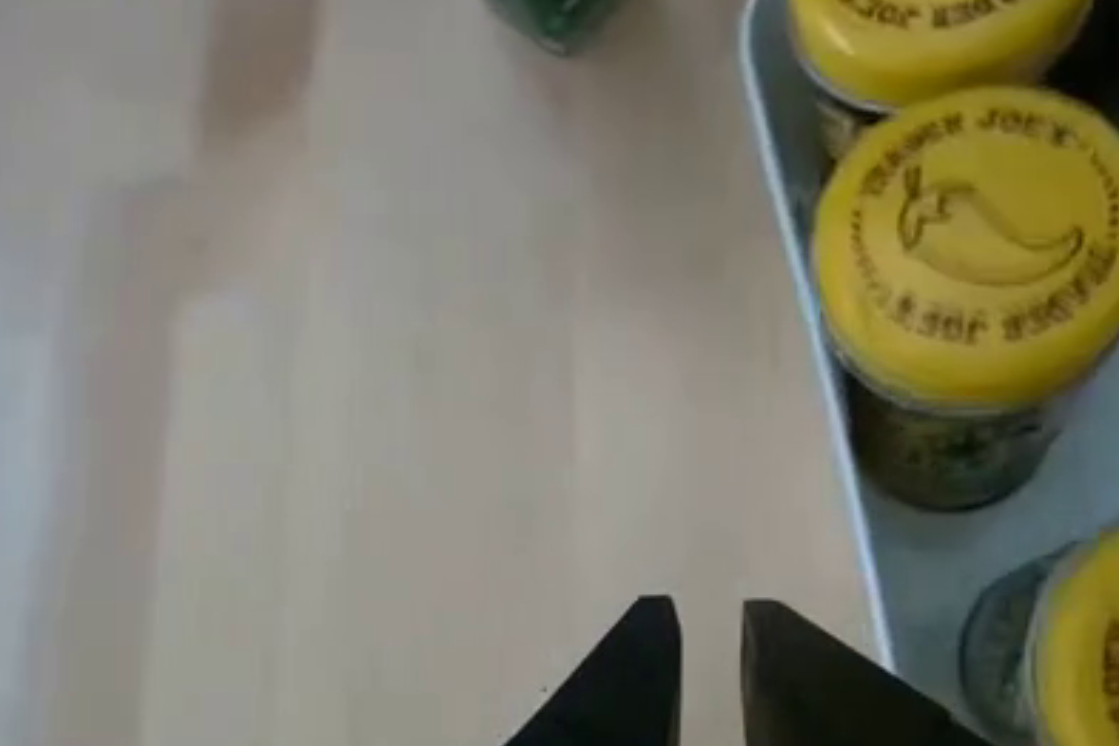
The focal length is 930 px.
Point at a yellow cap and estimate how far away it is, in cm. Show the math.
Position in the image: (986, 220)
Endpoints: (985, 89), (985, 405)
Span in pixels = 405 - 89 = 316 px
Real span ≈ 4.9 cm
Distance = focal length · real span / span in pixels = 930 · 4.9 / 316 = 14.4 cm
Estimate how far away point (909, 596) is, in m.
0.23
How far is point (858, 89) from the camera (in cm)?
15.3
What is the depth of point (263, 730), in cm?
27.2
